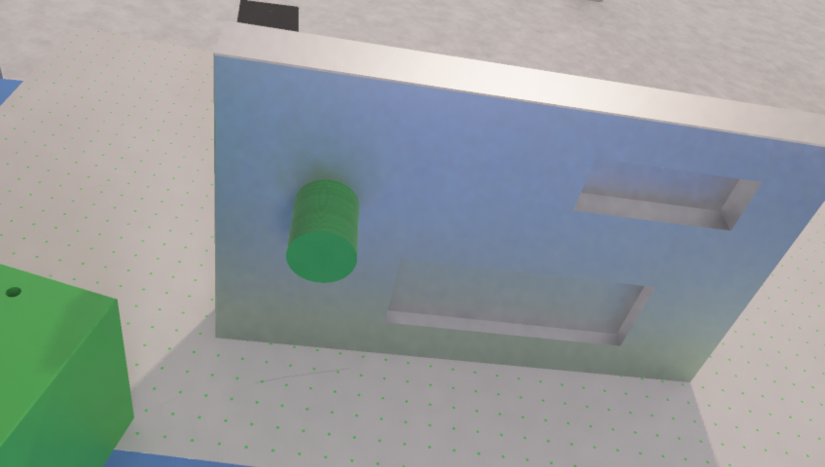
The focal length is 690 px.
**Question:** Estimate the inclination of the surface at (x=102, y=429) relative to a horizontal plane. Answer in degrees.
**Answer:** 90

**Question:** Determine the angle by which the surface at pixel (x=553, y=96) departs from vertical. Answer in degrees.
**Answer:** 90

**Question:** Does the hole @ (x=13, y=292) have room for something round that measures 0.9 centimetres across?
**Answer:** No.

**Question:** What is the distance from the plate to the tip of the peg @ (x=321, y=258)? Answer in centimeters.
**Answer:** 2.6

